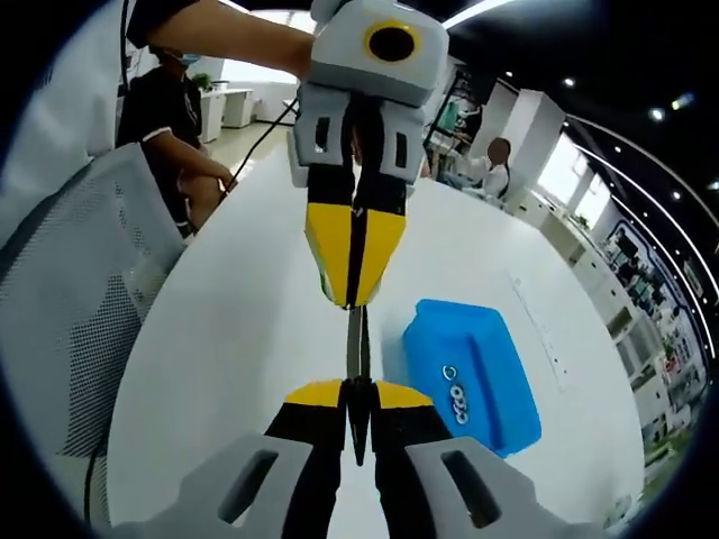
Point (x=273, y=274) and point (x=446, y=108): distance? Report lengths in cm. 203.7 cm
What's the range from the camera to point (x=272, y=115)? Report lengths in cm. 347.2 cm
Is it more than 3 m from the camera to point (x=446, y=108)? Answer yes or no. no
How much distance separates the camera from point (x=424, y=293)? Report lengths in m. 0.317 m
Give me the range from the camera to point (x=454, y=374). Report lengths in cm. 23.0 cm
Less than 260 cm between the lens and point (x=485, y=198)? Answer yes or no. yes
